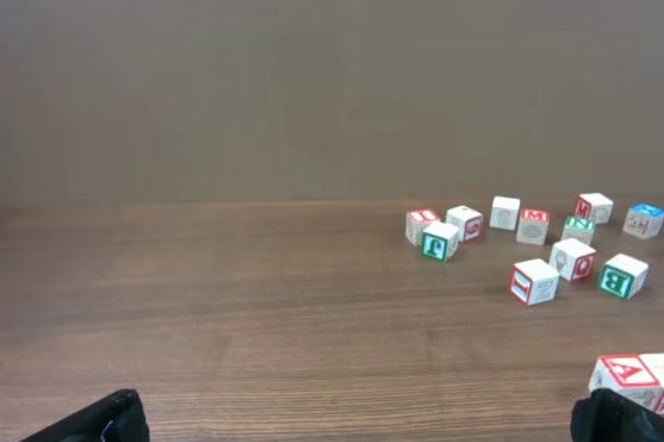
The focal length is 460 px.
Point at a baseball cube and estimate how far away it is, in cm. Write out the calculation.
Pixel: (533, 279)
Endpoints: (510, 281), (556, 281)
Apparent span = 556 - 510 = 46 px
True span ~ 4.1 cm
Distance from the camera = focal length * true span / apparent span = 460 * 4.1 / 46 = 41.0 cm
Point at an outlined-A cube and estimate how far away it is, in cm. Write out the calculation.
Pixel: (573, 256)
Endpoints: (566, 278), (577, 239)
Apparent span = sqrt((577 - 566)**2 + (278 - 239)**2) = 41 px
True span ~ 4.2 cm
Distance from the camera = focal length * true span / apparent span = 460 * 4.2 / 41 = 47.1 cm
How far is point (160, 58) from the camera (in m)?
0.529
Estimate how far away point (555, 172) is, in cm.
63.6
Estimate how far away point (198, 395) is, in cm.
32.4
